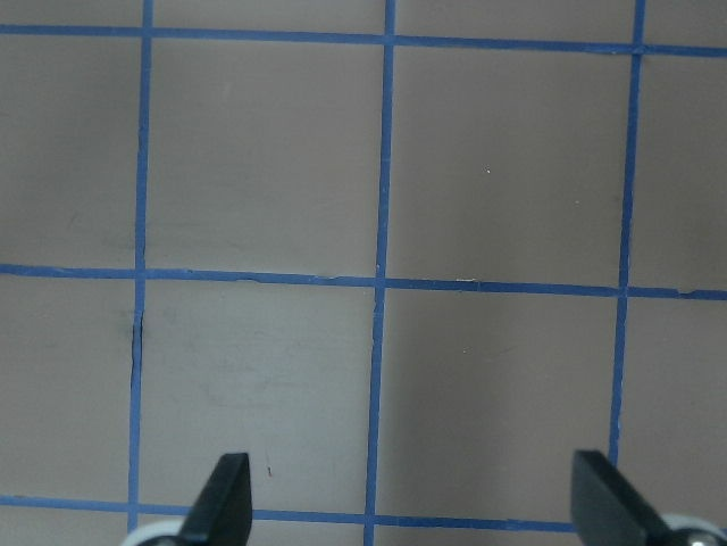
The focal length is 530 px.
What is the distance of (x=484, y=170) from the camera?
0.52 m

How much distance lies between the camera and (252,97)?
0.52m

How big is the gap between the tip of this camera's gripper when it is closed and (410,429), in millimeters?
380

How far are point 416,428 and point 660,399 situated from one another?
245 mm

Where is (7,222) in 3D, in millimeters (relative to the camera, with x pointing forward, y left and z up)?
(526, 363, 50)

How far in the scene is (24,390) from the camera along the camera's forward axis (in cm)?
53.0

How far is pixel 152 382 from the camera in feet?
1.73

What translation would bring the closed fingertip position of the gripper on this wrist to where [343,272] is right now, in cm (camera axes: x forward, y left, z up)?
(36.3, 3.7, 5.8)

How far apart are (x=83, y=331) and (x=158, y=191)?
160 millimetres

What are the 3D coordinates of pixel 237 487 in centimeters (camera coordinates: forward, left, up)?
(13.3, 3.3, -5.5)

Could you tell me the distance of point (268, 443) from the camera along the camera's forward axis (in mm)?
528

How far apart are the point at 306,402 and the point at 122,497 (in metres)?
0.21

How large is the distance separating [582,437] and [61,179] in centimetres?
58.0

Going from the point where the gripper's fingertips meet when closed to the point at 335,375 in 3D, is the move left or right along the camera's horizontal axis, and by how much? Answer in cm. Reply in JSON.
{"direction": "left", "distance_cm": 4.5}

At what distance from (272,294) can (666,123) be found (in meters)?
0.42

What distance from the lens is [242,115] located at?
1.709ft

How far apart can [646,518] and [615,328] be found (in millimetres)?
451

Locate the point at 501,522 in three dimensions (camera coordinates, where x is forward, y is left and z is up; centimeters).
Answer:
(52.6, -13.3, -25.1)

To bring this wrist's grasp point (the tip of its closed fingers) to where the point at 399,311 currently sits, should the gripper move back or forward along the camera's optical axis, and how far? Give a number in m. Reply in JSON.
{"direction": "forward", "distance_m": 0.363}

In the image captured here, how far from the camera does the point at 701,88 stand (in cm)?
51.4

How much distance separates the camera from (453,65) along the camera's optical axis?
51.7 cm

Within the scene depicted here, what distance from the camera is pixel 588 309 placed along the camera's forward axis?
521mm
